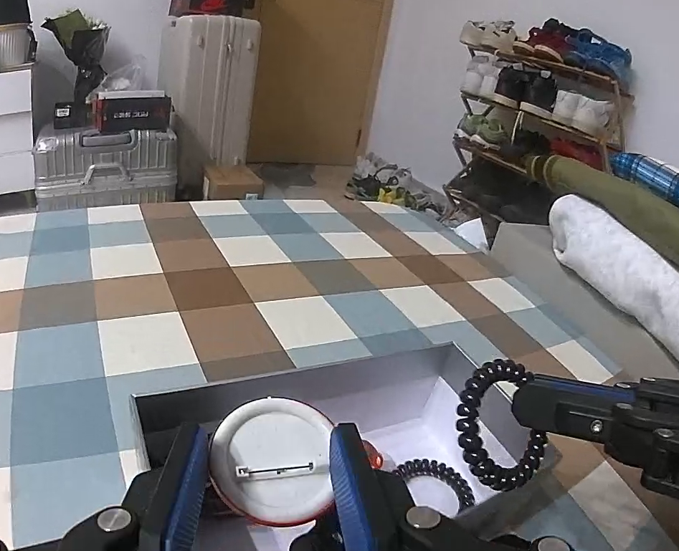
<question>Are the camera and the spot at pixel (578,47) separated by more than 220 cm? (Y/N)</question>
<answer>N</answer>
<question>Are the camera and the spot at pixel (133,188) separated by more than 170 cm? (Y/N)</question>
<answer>N</answer>
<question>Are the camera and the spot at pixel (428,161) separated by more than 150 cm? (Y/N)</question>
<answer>Y</answer>
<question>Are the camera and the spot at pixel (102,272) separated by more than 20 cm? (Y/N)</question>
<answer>Y</answer>
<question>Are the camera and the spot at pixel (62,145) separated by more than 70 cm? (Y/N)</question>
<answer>Y</answer>
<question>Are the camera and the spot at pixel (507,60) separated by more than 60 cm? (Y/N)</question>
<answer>Y</answer>
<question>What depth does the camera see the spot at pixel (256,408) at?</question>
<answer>12.8 cm</answer>
